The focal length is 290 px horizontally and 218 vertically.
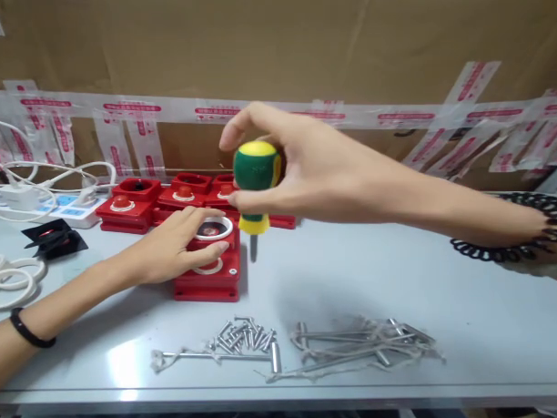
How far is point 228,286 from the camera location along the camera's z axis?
30.0 centimetres

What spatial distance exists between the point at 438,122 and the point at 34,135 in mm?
624

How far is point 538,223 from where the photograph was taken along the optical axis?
0.14 meters

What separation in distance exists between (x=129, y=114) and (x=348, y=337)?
1.476 feet

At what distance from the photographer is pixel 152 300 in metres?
0.29

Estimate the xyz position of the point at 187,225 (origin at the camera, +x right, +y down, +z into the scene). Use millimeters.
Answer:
(-99, 23, 293)

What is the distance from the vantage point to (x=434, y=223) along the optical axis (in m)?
0.14

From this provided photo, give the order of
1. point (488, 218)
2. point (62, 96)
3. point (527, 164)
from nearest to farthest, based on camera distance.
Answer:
point (488, 218) → point (62, 96) → point (527, 164)

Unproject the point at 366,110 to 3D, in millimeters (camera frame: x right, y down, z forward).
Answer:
(119, -186, 441)

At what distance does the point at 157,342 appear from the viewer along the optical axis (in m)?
0.25

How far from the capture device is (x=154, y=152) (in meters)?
0.44

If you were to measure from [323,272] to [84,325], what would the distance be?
270 mm

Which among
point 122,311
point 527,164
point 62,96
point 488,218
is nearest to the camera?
point 488,218

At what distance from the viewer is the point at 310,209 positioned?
149mm

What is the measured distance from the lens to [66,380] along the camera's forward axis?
206mm

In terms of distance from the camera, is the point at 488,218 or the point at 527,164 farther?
the point at 527,164

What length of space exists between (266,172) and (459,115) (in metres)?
0.43

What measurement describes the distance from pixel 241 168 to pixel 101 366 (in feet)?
0.81

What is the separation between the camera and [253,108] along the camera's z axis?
17.3cm

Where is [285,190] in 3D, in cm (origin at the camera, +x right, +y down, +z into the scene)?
(0.2, -1.3, 15.4)

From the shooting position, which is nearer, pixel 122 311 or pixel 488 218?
pixel 488 218

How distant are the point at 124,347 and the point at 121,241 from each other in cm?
18.8
